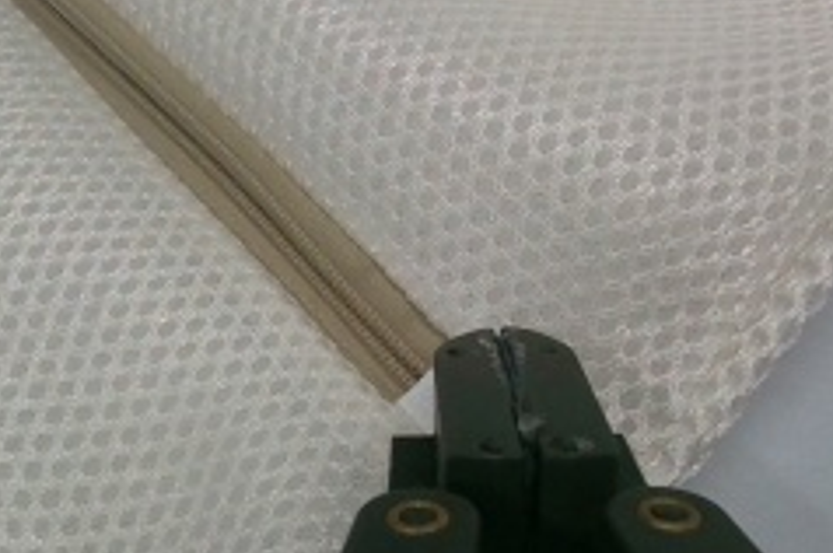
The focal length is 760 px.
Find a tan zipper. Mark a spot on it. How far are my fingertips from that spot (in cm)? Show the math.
Where the fingertips would meet: at (513, 418), depth ≈ 11.2 cm
Tan zipper: at (386, 334), depth ≈ 10.6 cm
Forward = object depth - fingertip depth = 10.6 - 11.2 = -0.6 cm
Right of the fingertips ≈ -1.8 cm
Down from the fingertips ≈ -1.2 cm
Straight-line distance = √(forward² + right² + down²) = √((-0.6)² + (-1.8)² + (-1.2)²) = 2.2 cm
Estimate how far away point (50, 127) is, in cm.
14.3
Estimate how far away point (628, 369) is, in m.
0.10
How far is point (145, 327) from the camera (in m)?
0.11
